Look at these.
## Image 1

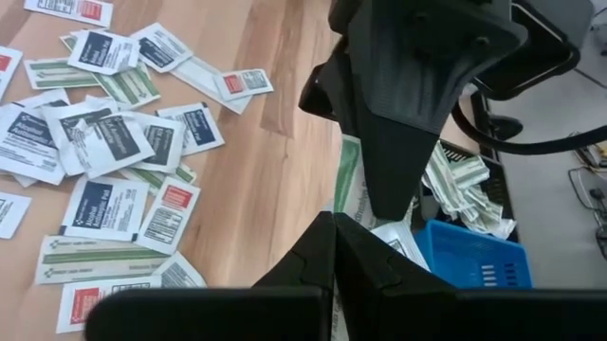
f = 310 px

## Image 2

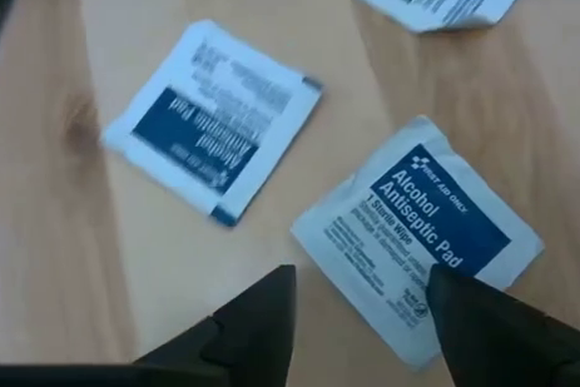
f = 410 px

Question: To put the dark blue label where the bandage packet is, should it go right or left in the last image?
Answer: right

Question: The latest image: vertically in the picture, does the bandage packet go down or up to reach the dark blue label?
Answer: up

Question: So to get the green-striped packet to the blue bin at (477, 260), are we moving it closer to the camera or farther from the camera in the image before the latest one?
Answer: farther

